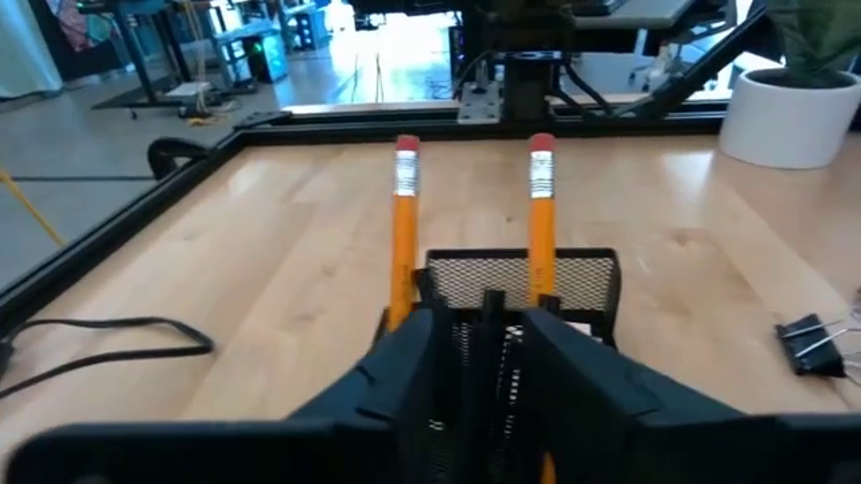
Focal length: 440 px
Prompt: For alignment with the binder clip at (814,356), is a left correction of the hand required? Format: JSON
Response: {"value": false}

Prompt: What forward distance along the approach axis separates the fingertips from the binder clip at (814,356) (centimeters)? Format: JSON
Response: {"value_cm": 8.9}

